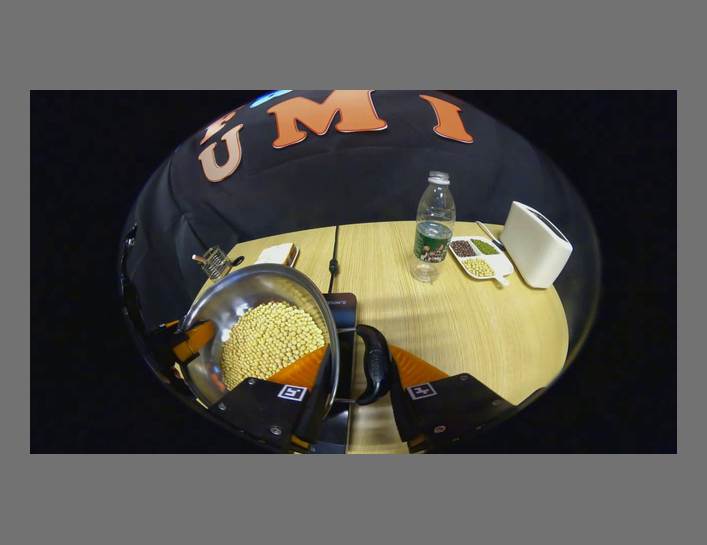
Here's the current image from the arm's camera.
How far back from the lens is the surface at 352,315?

22.0 cm

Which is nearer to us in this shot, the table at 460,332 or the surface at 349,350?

the surface at 349,350

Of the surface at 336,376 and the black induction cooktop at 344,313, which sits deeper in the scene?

the black induction cooktop at 344,313

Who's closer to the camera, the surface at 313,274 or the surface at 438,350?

the surface at 438,350

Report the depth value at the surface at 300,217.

52.6 cm

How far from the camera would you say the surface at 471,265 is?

28.2 cm

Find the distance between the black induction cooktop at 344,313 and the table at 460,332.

19.2 cm

